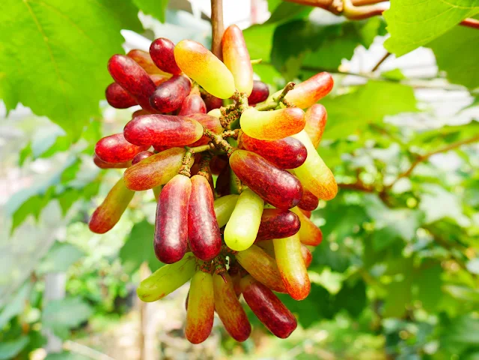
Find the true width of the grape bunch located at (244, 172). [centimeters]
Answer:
12 centimeters
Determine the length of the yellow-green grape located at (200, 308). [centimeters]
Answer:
4 centimeters
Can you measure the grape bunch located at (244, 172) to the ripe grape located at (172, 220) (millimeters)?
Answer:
45 millimeters
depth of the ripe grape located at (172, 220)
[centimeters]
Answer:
29 centimeters
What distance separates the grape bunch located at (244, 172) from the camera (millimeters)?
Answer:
308 millimeters
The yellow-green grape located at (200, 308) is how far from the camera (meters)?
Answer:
0.33 meters
